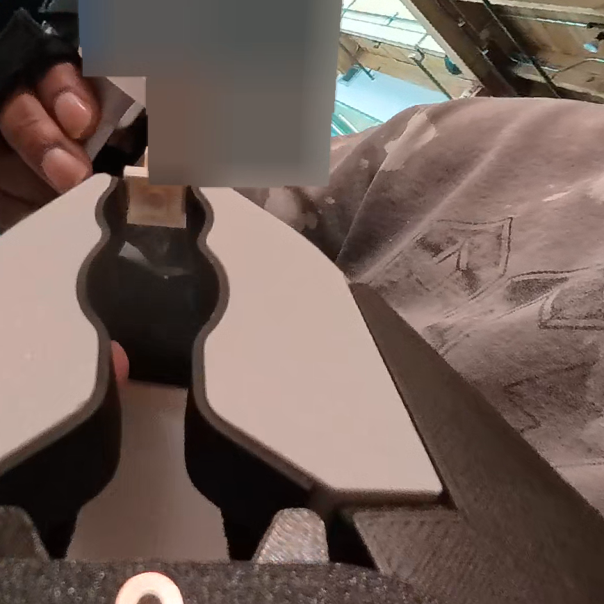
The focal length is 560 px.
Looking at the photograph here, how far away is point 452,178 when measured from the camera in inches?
15.01

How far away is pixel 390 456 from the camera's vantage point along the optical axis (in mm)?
75

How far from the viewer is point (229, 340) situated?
3.31 inches

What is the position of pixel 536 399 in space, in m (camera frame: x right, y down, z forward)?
(0.090, 0.037, 0.271)

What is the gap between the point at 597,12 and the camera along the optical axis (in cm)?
451.5

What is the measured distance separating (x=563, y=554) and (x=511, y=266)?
0.853ft

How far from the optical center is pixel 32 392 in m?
0.069

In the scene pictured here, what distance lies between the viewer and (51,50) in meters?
0.168

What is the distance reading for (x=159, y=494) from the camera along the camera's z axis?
28.1 cm

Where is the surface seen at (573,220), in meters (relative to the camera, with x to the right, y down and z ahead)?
(0.128, -0.044, 0.317)

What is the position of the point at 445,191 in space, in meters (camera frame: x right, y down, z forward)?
(0.085, -0.072, 0.379)

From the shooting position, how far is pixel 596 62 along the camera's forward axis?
5.500 m

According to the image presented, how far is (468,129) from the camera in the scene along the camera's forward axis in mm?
396
